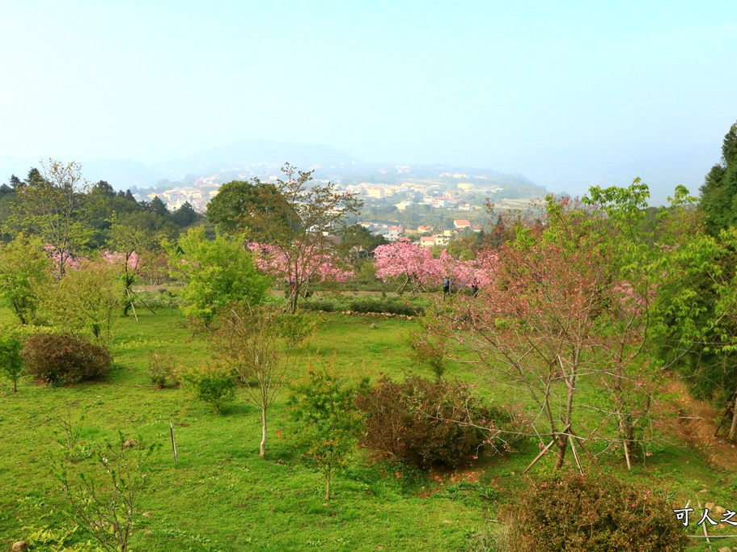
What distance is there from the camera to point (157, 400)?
468 inches

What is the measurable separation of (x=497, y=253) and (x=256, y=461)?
7.83 m

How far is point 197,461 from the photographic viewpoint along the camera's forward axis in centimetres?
855

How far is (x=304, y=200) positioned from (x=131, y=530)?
15.8 meters

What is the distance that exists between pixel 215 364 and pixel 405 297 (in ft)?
50.0

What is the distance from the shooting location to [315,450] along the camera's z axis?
7674 millimetres

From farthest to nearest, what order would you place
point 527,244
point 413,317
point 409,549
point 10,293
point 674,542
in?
1. point 413,317
2. point 10,293
3. point 527,244
4. point 409,549
5. point 674,542

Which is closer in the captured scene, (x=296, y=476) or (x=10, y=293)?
(x=296, y=476)

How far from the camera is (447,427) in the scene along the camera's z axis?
29.6 feet

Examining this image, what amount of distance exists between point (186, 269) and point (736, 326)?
16929mm

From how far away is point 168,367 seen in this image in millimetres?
13275

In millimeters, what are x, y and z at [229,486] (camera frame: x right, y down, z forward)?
(-2117, 3216, 7749)

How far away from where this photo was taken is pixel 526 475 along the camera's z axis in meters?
6.86

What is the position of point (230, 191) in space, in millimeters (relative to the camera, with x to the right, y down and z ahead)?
(-10234, -6262, 37910)

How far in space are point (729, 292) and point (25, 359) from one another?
15.6 metres

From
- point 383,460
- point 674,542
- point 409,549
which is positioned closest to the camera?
point 674,542

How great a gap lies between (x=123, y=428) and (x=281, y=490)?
13.1 feet

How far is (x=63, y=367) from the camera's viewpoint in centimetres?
1258

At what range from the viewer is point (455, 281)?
93.9 feet

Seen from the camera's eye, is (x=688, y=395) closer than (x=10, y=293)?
Yes

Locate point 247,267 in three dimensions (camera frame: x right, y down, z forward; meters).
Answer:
(-4.31, -0.31, 18.09)

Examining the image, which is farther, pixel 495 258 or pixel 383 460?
pixel 495 258

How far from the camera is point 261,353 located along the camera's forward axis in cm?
904
